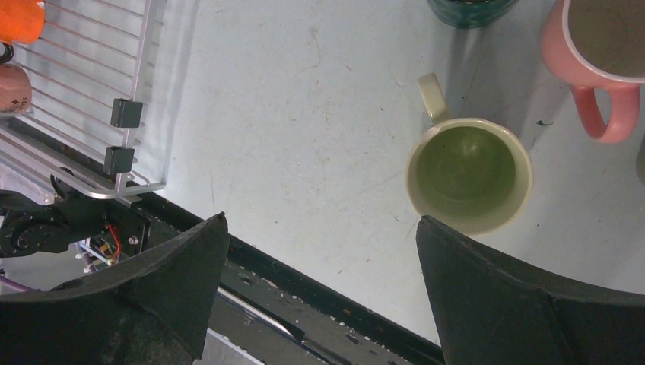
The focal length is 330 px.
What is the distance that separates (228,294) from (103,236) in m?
0.23

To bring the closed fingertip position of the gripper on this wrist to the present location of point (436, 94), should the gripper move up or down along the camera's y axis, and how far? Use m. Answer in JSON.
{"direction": "up", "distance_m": 0.082}

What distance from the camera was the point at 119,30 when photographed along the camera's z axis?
0.44m

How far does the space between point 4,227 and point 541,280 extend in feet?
1.67

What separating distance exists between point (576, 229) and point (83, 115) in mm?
645

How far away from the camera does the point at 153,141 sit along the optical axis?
0.45 metres

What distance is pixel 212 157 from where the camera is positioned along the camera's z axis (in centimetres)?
42.3

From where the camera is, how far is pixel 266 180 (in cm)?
40.0

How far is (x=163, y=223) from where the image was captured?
47.1cm

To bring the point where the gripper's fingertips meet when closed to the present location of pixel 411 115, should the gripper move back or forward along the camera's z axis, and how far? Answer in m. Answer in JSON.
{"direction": "forward", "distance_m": 0.177}

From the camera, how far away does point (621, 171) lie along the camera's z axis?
0.27 m

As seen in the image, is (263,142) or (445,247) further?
(263,142)

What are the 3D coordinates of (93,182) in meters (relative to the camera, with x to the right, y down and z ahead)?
(-0.353, -0.001, 0.493)

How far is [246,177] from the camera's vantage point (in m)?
0.41

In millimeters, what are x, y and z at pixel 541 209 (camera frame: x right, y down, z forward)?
(199, 25, 299)

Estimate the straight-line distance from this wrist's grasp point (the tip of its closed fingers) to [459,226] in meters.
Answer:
0.15

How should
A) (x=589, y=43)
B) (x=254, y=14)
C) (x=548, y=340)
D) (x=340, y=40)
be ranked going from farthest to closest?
(x=254, y=14), (x=340, y=40), (x=589, y=43), (x=548, y=340)

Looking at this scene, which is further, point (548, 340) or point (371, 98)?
point (371, 98)

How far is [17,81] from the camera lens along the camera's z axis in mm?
440

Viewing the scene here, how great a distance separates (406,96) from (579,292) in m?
0.28

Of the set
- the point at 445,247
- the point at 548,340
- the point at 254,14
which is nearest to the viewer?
the point at 548,340

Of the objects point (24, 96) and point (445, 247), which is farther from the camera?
point (24, 96)

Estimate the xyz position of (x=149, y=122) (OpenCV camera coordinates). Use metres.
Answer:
(-0.243, -0.083, 0.451)

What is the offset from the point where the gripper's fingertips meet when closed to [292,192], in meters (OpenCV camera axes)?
(-0.037, -0.006, 0.240)

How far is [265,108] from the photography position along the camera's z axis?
0.38 meters

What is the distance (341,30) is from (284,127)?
0.395ft

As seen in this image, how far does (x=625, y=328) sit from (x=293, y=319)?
41.1 cm
